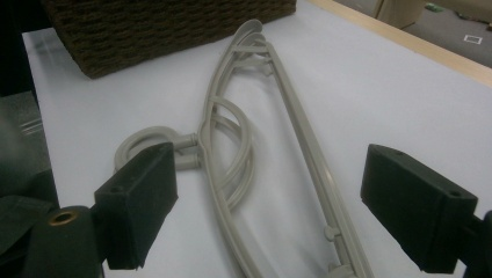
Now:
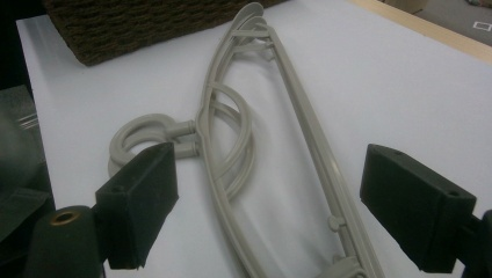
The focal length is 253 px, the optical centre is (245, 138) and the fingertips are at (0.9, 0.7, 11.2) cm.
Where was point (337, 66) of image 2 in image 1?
[332, 81]
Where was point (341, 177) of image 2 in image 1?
[336, 189]
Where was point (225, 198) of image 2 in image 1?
[226, 208]
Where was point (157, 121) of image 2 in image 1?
[160, 133]
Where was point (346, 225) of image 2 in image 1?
[341, 235]
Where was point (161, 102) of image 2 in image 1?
[164, 115]
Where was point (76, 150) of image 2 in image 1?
[81, 159]
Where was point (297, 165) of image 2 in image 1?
[295, 176]
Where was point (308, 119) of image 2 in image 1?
[305, 133]
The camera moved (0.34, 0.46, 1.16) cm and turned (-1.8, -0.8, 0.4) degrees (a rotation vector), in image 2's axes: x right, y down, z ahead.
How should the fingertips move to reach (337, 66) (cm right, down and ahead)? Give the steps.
In image 1: (332, 81)
Lens distortion: small
Corrected for the turn = (332, 81) rotated by (1.8, 0.8, -0.4) degrees = (336, 72)
Disparity in y = 72 - 66 = 6 px, too small to triangulate
Estimated depth: about 32.3 cm
Right of the camera = (x - centre x) * depth / focal length = (337 - 245) * 32.3 / 253 = 11.7 cm
Down from the camera = (y - centre y) * depth / focal length = (66 - 138) * 32.3 / 253 = -9.2 cm
Offset = (right, down, depth) - fingertips = (11.7, -9.2, 32.3) - (0.9, 0.7, 11.2) = (10.8, -9.9, 21.1) cm
Between the fingers? no
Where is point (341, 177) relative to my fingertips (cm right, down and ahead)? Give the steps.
In image 1: (336, 189)
Lens distortion: small
Corrected for the turn = (336, 189) rotated by (1.8, 0.8, -0.4) degrees = (340, 180)
Disparity in y = 180 - 177 = 3 px, too small to triangulate
Estimated depth: about 18.7 cm
Right of the camera = (x - centre x) * depth / focal length = (341 - 245) * 18.7 / 253 = 7.1 cm
Down from the camera = (y - centre y) * depth / focal length = (177 - 138) * 18.7 / 253 = 2.9 cm
Offset = (right, down, depth) - fingertips = (7.1, 2.9, 18.7) - (0.9, 0.7, 11.2) = (6.2, 2.2, 7.5) cm
Between the fingers? no
